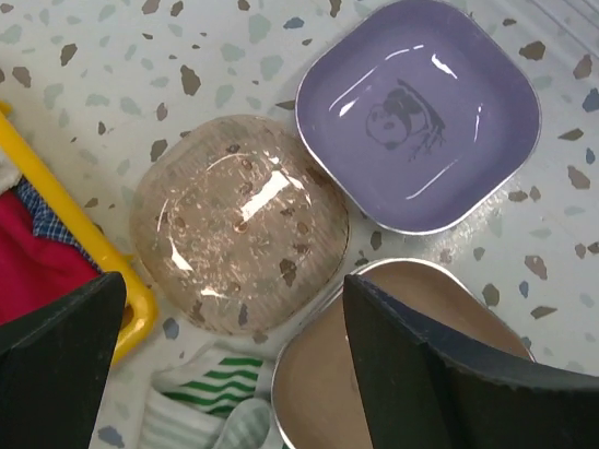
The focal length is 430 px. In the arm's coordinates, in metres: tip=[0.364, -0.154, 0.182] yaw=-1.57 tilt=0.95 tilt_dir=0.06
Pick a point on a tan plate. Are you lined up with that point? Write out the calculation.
Tan plate: pixel (320, 417)
Spot straight below the gripper: (260, 269)
Error right in the image: about 0.041 m
Error up in the image: about -0.096 m
Image right, in the arm's axes = (cos(yaw), sin(yaw)) = (cos(-1.57), sin(-1.57)) = (0.001, -1.000)
Image up, in the arm's axes = (-sin(yaw), cos(yaw)) = (1.000, 0.001)
Move = error right * image right + error up * image up = 0.041 * (0.001, -1.000) + (-0.096) * (1.000, 0.001) = (-0.096, -0.041) m
New position = tip + move = (0.364, -0.154) + (-0.096, -0.041) = (0.268, -0.195) m
Length of the move = sqrt((-0.096)^2 + (-0.041)^2) = 0.104 m
Lined up (within 0.02 m)? 0.104 >= 0.02, so no
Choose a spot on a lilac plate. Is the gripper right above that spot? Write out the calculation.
Lilac plate: pixel (418, 114)
Spot straight below the gripper: (260, 269)
Error right in the image: about 0.118 m
Error up in the image: about 0.115 m
Image right, in the arm's axes = (cos(yaw), sin(yaw)) = (cos(-1.57), sin(-1.57)) = (0.001, -1.000)
Image up, in the arm's axes = (-sin(yaw), cos(yaw)) = (1.000, 0.001)
Move = error right * image right + error up * image up = 0.118 * (0.001, -1.000) + 0.115 * (1.000, 0.001) = (0.115, -0.118) m
New position = tip + move = (0.364, -0.154) + (0.115, -0.118) = (0.479, -0.272) m
Length of the move = sqrt(0.115^2 + (-0.118)^2) = 0.165 m
Lined up (within 0.02 m)? 0.165 >= 0.02, so no
